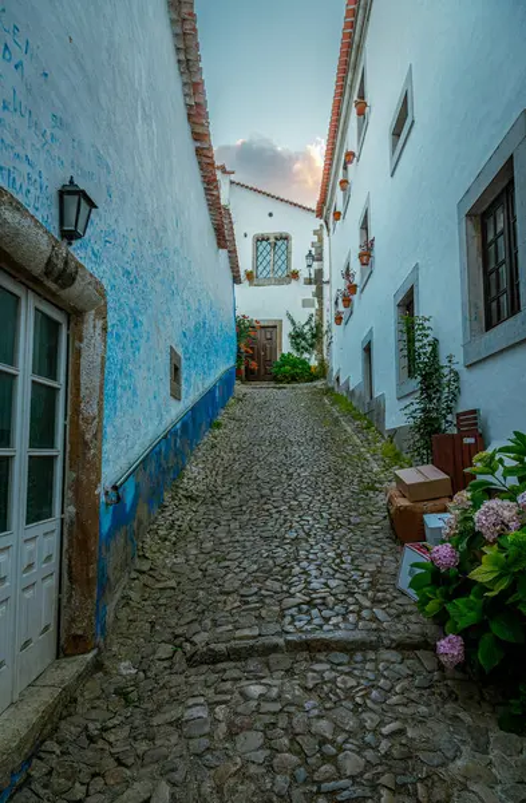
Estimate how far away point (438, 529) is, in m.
3.44
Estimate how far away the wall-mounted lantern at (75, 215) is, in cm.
255.9
